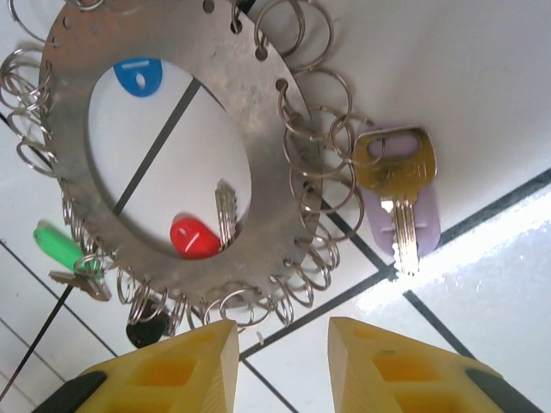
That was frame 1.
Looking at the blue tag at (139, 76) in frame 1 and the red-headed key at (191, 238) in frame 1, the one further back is the red-headed key.
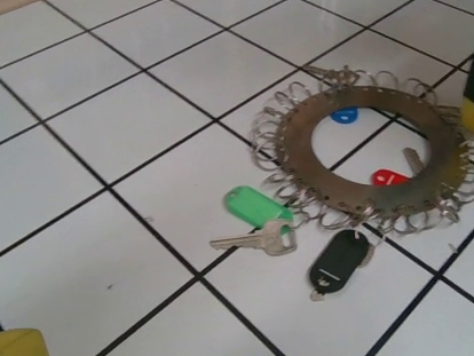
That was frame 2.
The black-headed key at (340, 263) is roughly 2 centimeters across.
